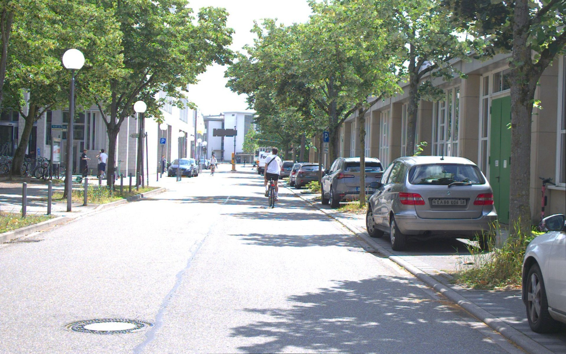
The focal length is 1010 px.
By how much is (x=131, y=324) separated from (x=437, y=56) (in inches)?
519

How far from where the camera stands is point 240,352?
25.5 feet

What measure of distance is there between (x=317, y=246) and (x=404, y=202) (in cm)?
178

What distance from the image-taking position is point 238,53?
40.2m

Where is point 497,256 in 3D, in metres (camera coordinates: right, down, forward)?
(2.64, 1.01, 12.33)

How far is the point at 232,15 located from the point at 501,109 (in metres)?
14.2

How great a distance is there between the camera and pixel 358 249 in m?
17.4

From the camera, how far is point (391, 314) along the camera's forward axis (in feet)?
32.9

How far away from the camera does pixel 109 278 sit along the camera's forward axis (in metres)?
12.2

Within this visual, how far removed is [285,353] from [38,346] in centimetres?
199

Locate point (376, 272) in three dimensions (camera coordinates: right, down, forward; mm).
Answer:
(1302, 1344, 13789)

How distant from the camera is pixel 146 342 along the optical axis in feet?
26.7

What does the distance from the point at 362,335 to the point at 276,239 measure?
388 inches

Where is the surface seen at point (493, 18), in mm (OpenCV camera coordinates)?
(2957, -2150, 14079)

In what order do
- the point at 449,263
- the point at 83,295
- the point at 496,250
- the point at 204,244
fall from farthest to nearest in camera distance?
the point at 204,244 → the point at 449,263 → the point at 496,250 → the point at 83,295

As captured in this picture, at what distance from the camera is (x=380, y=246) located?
60.3 ft

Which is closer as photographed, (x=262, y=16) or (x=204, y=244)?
(x=204, y=244)

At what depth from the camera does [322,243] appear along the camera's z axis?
18398 mm

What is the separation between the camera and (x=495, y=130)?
29.9 meters

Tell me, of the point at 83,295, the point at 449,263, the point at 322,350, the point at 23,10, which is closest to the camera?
the point at 322,350

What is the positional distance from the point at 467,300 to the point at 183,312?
3.20 m

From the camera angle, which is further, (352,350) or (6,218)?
(6,218)

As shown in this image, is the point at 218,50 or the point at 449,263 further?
the point at 218,50
